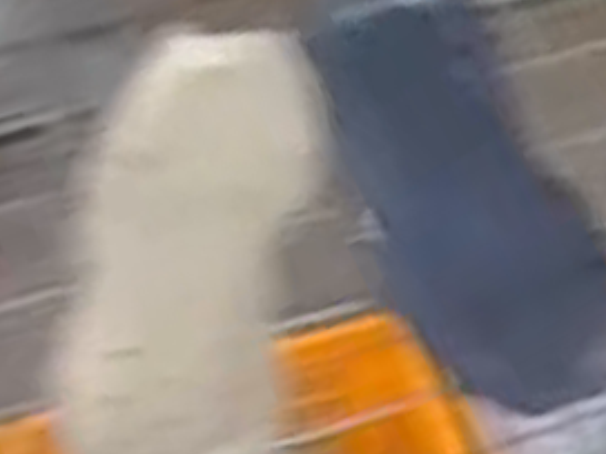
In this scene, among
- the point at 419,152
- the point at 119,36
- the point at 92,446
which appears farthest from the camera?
the point at 119,36

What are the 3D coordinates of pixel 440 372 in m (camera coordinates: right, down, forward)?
(0.061, 0.065, 0.711)

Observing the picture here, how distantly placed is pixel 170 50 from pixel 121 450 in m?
0.247

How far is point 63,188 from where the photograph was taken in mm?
839

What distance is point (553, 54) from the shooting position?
85.6 centimetres

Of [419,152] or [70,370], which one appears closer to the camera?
[70,370]

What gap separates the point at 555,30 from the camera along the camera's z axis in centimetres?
86.1

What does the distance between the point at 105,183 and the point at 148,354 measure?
133mm

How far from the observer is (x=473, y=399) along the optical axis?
2.350 feet

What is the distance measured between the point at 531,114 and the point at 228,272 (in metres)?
0.187

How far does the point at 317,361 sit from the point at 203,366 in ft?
0.166

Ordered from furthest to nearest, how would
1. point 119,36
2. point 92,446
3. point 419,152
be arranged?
point 119,36, point 419,152, point 92,446

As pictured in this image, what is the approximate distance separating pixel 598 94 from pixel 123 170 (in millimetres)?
253

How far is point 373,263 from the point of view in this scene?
0.747 metres

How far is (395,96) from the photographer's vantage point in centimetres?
81.4

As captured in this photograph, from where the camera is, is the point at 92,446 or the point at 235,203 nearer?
the point at 92,446

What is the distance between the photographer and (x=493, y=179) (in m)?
0.772

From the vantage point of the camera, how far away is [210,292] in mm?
753

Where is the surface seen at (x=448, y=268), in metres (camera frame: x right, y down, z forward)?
(0.068, 0.019, 0.744)

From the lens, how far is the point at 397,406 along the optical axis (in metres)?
0.709

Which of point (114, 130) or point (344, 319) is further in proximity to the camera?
point (114, 130)

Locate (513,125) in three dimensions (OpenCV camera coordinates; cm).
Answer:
(11.0, -5.3, 82.4)

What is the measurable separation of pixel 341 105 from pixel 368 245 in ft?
0.293
